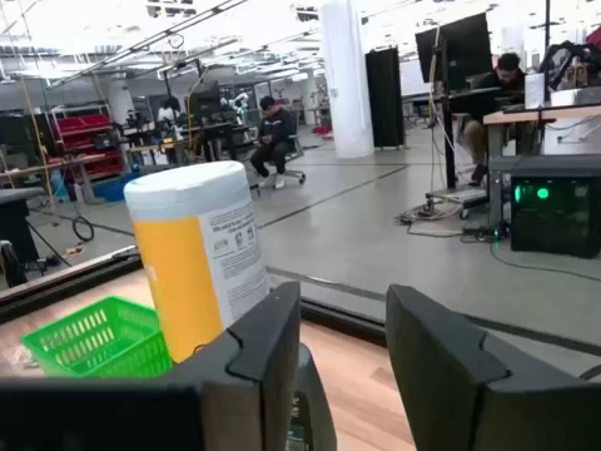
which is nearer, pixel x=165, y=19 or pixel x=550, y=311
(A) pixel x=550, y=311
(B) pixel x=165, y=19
(A) pixel x=550, y=311
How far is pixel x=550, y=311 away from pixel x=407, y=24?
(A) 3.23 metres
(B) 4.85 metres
(B) 4.85 metres
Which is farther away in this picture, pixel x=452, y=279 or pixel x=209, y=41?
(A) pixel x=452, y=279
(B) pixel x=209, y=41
(B) pixel x=209, y=41
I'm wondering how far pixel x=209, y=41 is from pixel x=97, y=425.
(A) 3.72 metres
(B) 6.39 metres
(B) 6.39 metres
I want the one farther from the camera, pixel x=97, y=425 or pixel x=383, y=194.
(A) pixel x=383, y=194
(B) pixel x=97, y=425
(A) pixel x=383, y=194
